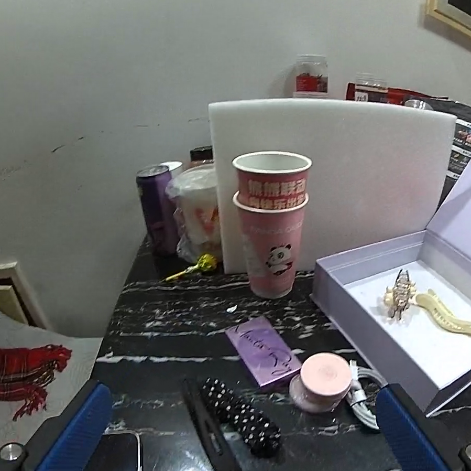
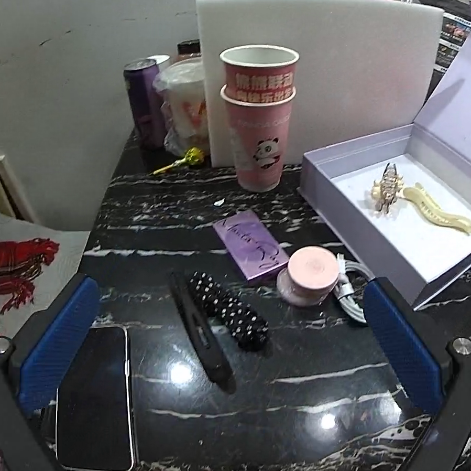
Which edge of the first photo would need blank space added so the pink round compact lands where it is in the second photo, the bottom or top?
bottom
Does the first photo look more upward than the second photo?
yes
